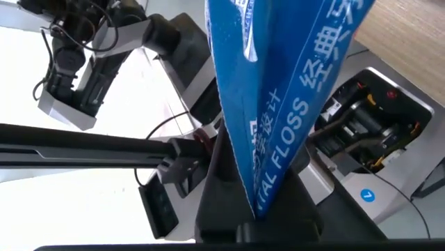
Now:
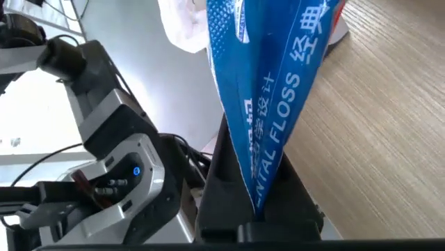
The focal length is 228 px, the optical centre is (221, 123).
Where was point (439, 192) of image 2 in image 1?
out of view
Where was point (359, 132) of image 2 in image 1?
out of view
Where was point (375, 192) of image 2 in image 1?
out of view
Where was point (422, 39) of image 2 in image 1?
out of view
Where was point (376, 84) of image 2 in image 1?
out of view
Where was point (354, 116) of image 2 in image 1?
out of view
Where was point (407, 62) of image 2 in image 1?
out of view
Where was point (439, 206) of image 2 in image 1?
out of view
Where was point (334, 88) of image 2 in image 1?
out of view
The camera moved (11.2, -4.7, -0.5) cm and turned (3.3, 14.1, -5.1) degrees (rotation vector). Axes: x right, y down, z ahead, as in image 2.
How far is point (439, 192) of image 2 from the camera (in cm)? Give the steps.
Same point in image 1: out of view, so can't triangulate
Depth: about 24.9 cm
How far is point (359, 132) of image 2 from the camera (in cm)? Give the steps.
Same point in image 1: out of view, so can't triangulate
Depth: about 30.1 cm
